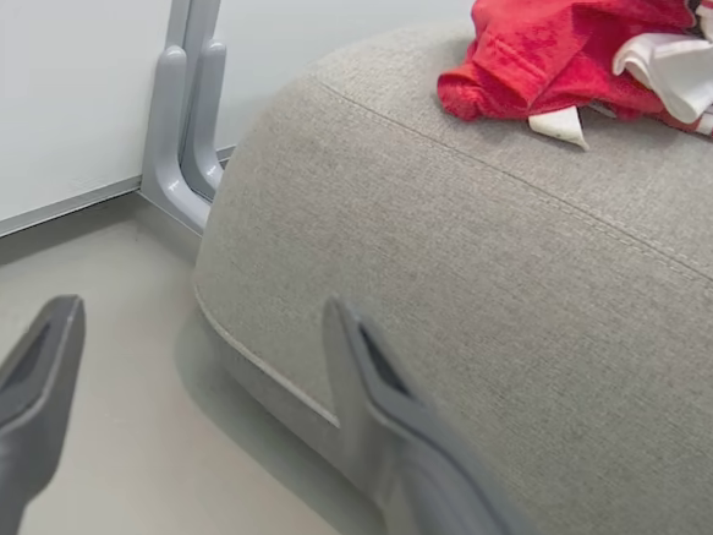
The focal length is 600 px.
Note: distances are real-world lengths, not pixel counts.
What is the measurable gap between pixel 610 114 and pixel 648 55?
4.6 cm

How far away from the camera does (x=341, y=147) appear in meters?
0.40

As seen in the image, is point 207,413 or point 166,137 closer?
point 207,413

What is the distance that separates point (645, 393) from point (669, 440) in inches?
1.05

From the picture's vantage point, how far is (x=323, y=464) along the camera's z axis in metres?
0.57

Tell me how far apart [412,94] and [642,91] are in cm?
12.5

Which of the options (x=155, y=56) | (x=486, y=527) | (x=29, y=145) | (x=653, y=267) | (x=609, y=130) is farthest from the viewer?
(x=155, y=56)

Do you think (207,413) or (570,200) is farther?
(207,413)

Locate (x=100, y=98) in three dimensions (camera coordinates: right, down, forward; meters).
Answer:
(-0.259, -0.179, 0.579)

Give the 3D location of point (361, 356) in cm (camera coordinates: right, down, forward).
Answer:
(0.1, 1.4, 9.6)

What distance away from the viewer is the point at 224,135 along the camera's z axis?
2.705 ft

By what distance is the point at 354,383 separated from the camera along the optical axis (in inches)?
3.69

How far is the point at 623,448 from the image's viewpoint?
363 mm

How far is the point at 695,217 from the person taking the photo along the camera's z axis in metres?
0.37

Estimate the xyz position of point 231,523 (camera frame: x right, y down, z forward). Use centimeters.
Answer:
(-10.0, 21.4, 48.3)

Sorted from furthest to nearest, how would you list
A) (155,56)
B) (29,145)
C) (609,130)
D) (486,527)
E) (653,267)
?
(155,56) > (29,145) > (609,130) > (653,267) > (486,527)

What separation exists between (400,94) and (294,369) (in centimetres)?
21.0

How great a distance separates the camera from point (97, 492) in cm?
45.0

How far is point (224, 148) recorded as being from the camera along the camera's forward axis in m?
0.84

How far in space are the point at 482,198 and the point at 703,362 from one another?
135 millimetres

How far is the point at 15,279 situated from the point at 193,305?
205 mm

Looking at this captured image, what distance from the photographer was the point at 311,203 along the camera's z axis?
0.41 metres
